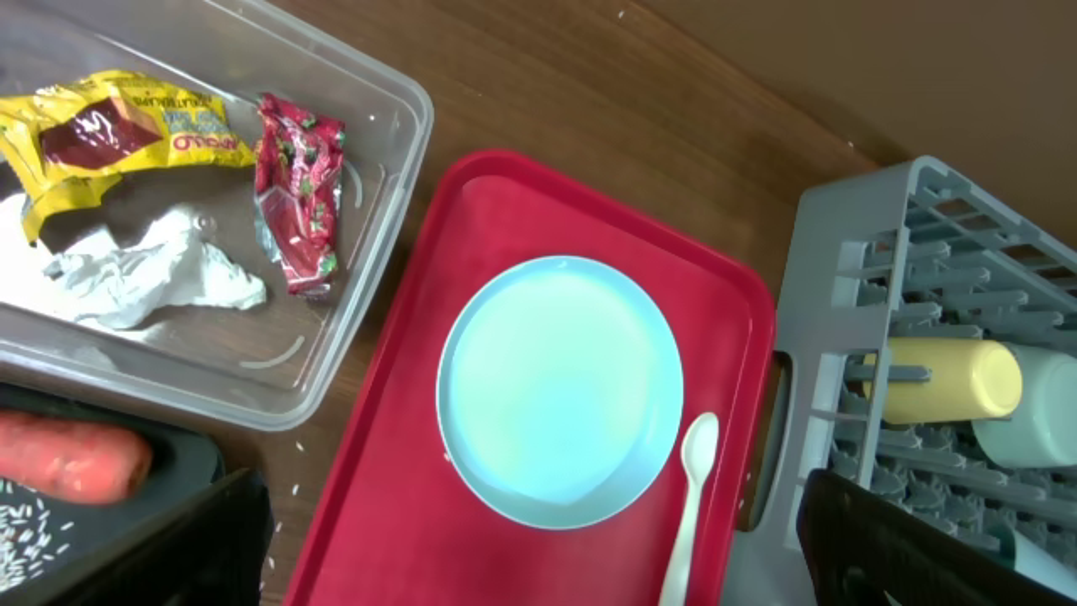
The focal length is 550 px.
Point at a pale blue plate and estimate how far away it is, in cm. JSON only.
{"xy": [559, 372], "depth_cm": 39.3}
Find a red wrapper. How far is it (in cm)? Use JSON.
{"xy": [300, 145], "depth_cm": 32.9}
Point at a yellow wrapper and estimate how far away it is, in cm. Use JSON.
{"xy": [110, 125], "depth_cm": 26.8}
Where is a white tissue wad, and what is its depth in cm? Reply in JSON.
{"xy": [118, 283], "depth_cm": 29.3}
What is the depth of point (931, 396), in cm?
41.6
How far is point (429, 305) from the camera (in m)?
0.367
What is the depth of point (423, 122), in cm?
27.8
